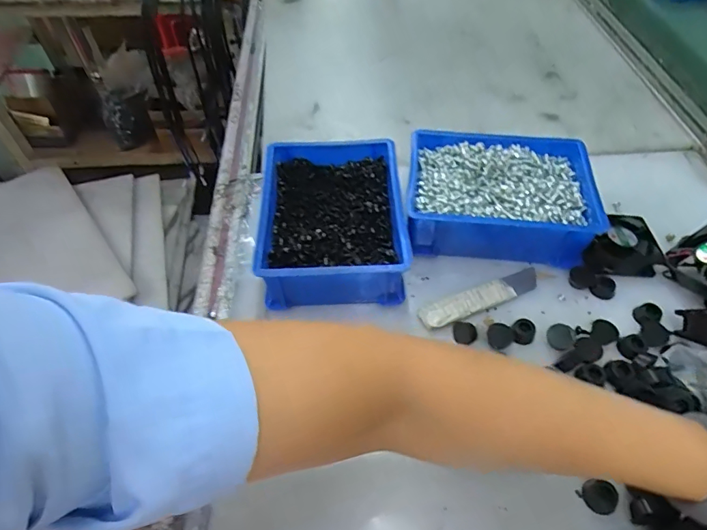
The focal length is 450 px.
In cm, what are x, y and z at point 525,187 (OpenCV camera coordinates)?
(18.6, -8.4, 49.1)

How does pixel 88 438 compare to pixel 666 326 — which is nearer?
pixel 88 438

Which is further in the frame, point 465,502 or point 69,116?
point 69,116

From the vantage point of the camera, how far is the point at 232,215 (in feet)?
1.766

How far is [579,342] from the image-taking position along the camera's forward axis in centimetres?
41.6

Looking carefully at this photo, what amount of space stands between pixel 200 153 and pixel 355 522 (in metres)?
1.127

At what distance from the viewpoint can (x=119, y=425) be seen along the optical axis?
0.143m

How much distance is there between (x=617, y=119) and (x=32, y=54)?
1745 millimetres

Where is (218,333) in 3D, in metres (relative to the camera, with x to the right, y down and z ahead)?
(-0.057, 0.029, 0.190)

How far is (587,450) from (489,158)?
1.124ft

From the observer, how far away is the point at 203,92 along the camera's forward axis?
1.232 metres

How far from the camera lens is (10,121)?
1.174m

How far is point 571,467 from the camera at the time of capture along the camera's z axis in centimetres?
26.9

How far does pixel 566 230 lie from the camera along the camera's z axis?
44.5 cm

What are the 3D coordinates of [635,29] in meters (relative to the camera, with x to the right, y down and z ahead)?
(0.504, -0.421, 0.817)

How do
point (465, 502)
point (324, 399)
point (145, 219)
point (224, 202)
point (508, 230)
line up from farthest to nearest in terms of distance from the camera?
point (145, 219)
point (224, 202)
point (508, 230)
point (465, 502)
point (324, 399)

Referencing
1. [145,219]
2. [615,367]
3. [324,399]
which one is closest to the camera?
[324,399]

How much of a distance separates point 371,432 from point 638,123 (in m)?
0.629

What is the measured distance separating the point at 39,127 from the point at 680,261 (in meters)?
1.429

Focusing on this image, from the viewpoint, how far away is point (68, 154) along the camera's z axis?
125.7 cm

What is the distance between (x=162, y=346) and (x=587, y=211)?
44.4 centimetres

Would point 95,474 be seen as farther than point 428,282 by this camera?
No

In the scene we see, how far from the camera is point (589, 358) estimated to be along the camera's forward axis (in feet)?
1.339
